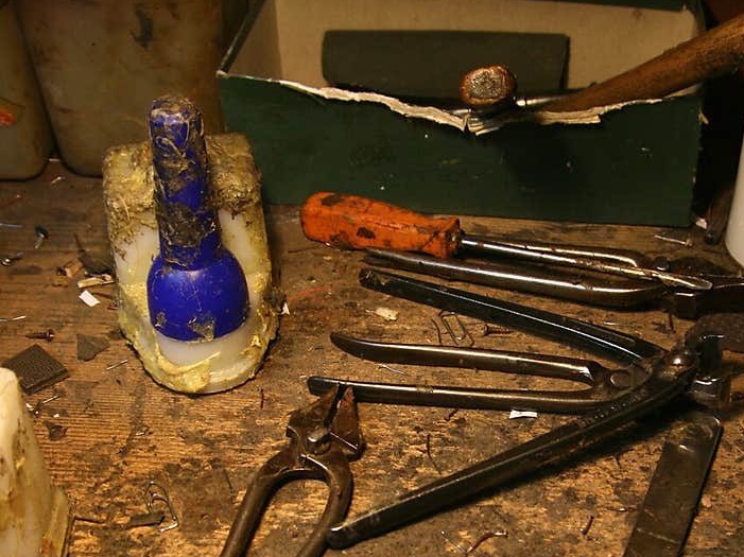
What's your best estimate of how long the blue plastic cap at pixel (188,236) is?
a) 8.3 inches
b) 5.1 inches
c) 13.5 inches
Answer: b)
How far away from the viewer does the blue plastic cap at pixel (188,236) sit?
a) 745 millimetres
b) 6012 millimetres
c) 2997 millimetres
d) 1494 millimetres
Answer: a)
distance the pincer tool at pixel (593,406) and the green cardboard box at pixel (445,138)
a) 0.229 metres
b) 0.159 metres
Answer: a)
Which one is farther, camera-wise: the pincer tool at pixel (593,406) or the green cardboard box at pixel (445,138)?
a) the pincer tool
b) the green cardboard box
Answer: b)
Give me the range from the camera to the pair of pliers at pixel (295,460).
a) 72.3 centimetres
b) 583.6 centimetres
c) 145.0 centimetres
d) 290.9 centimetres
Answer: a)
